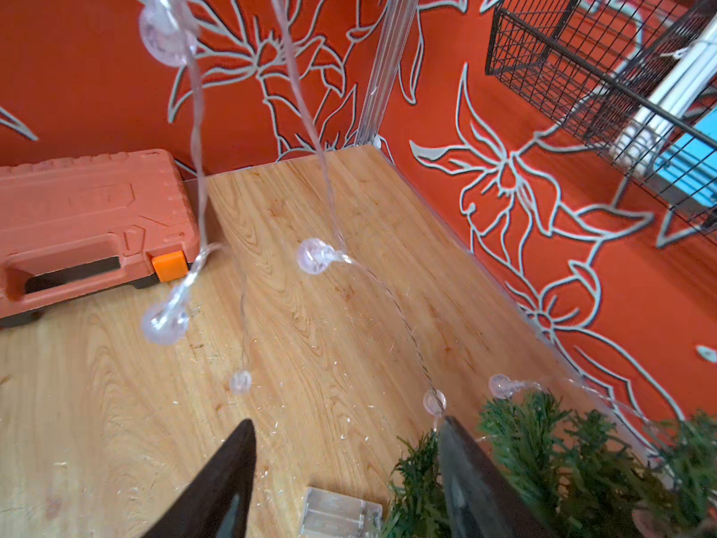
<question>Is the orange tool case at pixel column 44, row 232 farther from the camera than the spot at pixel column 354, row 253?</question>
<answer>no</answer>
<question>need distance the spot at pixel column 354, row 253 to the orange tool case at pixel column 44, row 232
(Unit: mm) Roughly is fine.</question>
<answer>385 millimetres</answer>
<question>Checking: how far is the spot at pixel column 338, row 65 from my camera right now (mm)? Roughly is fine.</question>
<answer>552 millimetres</answer>
